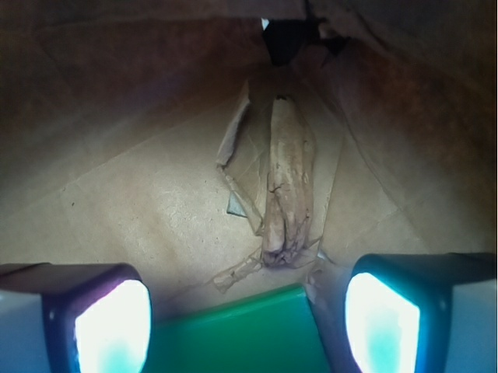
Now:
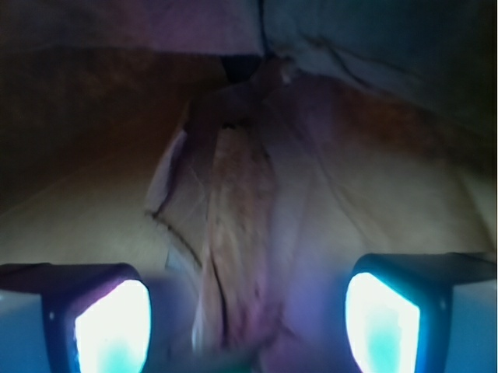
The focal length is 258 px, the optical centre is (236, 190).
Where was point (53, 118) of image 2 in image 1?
[131, 95]
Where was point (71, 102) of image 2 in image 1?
[145, 83]
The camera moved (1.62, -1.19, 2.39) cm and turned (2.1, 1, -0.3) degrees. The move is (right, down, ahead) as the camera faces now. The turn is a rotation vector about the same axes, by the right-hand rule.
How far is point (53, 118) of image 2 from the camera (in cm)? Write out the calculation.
Match in image 1: (131, 95)
Lens distortion: too large to triangulate
Estimated depth ≈ 8.3 cm
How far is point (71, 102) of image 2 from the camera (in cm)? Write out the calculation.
Match in image 1: (145, 83)
Lens distortion: too large to triangulate
Estimated depth ≈ 8.4 cm
